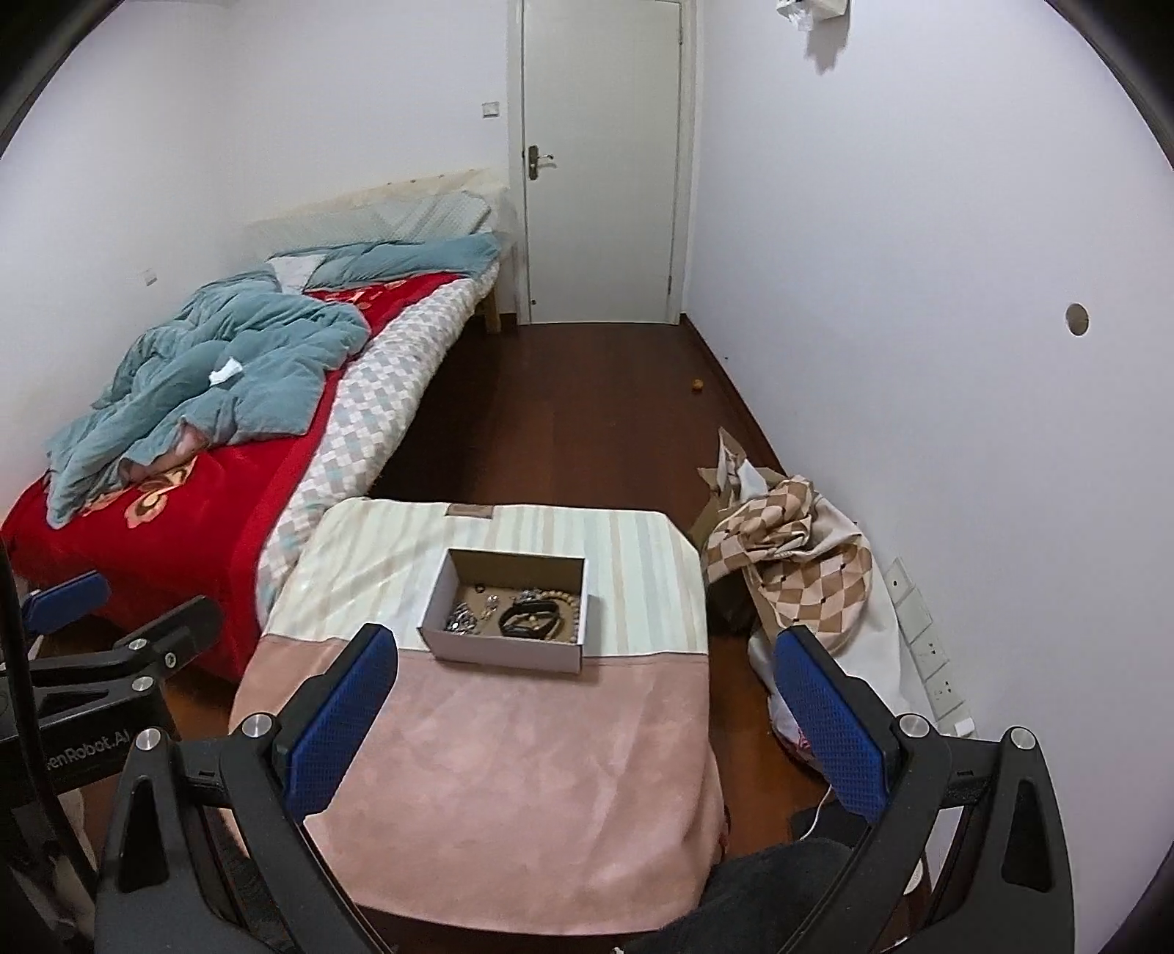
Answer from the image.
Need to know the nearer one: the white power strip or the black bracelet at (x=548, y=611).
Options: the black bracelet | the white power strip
the black bracelet
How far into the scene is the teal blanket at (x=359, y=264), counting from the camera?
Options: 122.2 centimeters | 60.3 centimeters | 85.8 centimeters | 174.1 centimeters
174.1 centimeters
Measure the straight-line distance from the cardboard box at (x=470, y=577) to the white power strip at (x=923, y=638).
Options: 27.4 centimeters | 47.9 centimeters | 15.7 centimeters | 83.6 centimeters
83.6 centimeters
